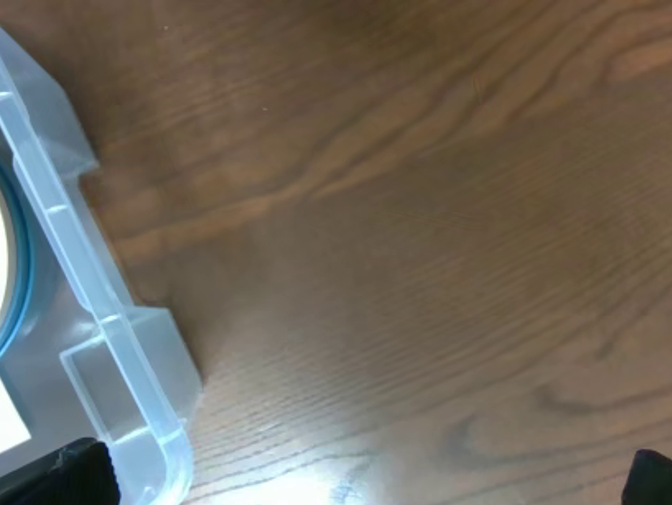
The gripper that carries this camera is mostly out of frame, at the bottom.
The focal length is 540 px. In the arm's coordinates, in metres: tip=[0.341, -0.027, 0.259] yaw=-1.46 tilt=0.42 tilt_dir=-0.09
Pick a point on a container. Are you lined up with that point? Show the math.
Container: pixel (97, 375)
Going straight down, the gripper lands at: (329, 340)
Offset right in the image ~ -0.150 m
Offset up in the image ~ -0.023 m
Image right, in the arm's axes = (cos(yaw), sin(yaw)) = (cos(-1.46), sin(-1.46)) = (0.111, -0.994)
Image up, in the arm's axes = (-sin(yaw), cos(yaw)) = (0.994, 0.111)
Move = offset right * image right + offset up * image up = -0.150 * (0.111, -0.994) + (-0.023) * (0.994, 0.111) = (-0.040, 0.147) m
New position = tip + move = (0.341, -0.027) + (-0.040, 0.147) = (0.301, 0.120) m
Length of the move = sqrt((-0.040)**2 + 0.147**2) = 0.152 m
Lined up (within 0.02 m)? 0.152 >= 0.02, so no
